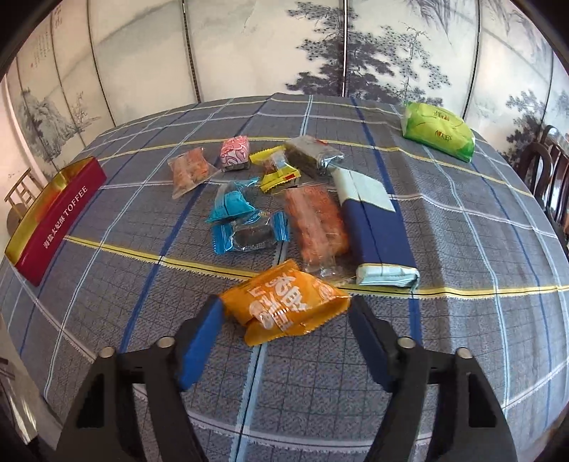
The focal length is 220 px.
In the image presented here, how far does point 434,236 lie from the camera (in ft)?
0.554

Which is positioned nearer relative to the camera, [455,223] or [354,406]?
[354,406]

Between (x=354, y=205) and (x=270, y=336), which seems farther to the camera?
(x=354, y=205)

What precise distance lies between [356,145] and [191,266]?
264 mm

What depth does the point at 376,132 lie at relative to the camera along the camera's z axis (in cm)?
31.3

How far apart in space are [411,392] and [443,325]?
0.110 meters

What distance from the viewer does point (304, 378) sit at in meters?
0.113

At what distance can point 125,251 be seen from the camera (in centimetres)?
17.9

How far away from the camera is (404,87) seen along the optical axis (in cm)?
50.1

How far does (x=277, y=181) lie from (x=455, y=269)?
192 mm

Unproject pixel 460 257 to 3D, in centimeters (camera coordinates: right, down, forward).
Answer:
(16.4, 1.6, 15.6)

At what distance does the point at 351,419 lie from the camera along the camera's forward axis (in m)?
0.093

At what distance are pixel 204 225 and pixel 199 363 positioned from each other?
14.2 centimetres

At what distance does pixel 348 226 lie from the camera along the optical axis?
156 mm

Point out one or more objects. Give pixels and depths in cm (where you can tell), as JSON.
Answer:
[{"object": "navy-and-white pack", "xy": [377, 227], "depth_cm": 15.0}, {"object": "tin", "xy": [60, 216]}, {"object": "long orange pack", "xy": [317, 224], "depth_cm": 16.4}, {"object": "orange snack packet", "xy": [285, 302], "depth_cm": 10.9}, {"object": "green pack", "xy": [437, 135], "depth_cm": 26.1}, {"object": "blue candy", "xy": [231, 204], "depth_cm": 18.0}]

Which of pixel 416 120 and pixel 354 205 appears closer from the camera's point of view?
pixel 354 205

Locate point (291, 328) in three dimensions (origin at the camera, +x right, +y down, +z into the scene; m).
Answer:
(0.003, 0.049, 0.115)

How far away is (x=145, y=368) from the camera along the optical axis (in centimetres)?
5.4
